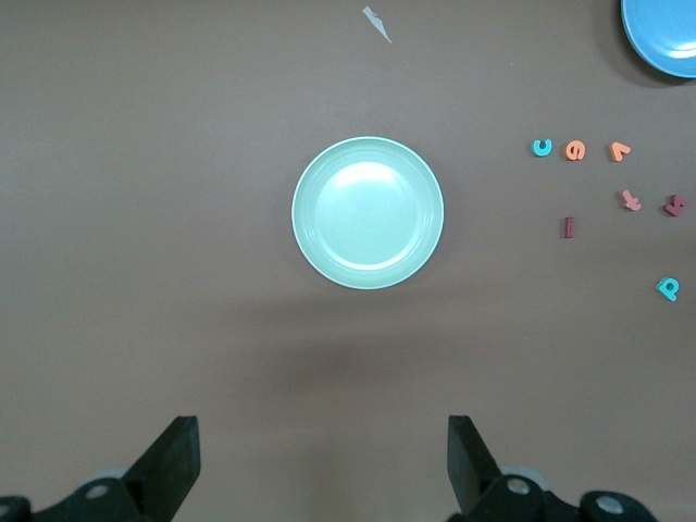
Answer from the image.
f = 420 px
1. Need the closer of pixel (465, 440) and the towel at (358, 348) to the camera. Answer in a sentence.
I can't see the towel here.
